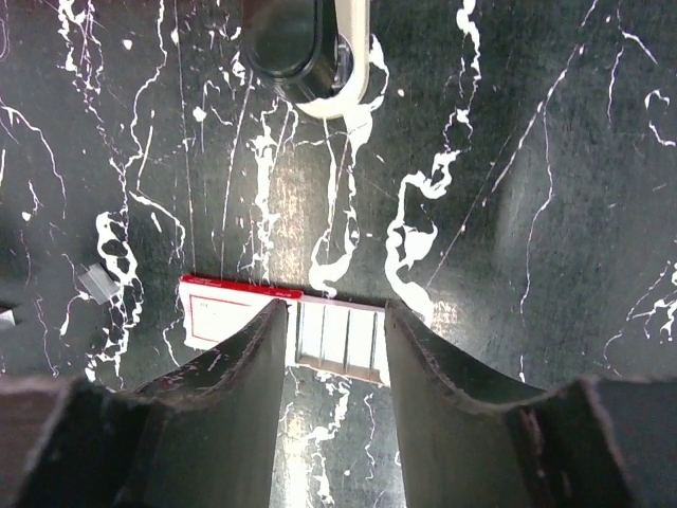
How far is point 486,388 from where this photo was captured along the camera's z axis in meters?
0.072

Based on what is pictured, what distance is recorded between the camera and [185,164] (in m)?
0.214

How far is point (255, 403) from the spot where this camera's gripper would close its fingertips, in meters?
0.063

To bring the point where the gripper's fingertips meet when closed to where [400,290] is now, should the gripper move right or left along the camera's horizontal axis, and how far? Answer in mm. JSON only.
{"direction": "right", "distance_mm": 30}

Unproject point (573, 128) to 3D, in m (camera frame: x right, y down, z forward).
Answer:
(0.095, -0.053, 0.168)

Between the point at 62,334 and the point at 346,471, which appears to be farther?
the point at 62,334

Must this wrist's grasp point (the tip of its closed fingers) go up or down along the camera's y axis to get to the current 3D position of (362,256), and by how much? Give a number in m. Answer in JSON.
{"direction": "up", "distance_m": 0.020}

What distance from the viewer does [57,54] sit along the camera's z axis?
0.212m

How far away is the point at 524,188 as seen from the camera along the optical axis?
7.06 inches

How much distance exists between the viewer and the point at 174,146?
0.697 feet

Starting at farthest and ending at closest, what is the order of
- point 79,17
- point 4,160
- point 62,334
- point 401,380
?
1. point 62,334
2. point 4,160
3. point 79,17
4. point 401,380

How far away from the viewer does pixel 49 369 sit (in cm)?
28.4

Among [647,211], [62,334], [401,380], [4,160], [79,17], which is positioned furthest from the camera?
[62,334]

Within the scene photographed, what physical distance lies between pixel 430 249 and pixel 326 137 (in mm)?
72

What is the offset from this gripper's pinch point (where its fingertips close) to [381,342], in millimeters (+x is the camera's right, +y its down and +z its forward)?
(21, 23, 61)

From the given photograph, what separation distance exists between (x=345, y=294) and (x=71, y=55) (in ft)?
0.614

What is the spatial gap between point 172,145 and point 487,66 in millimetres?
154

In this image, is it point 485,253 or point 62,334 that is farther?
point 62,334

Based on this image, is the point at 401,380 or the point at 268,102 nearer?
the point at 401,380

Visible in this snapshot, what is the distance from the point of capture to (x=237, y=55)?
0.627 ft

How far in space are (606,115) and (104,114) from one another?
238 millimetres

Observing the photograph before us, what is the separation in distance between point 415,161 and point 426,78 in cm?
3.5

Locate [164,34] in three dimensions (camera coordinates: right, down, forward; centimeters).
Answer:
(-8.5, -10.7, 19.6)

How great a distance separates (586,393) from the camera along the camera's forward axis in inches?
1.34

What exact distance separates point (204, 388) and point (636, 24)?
7.55 inches

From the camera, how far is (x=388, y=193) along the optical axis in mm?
194

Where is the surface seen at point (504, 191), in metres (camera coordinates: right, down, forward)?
(0.071, -0.030, 0.182)
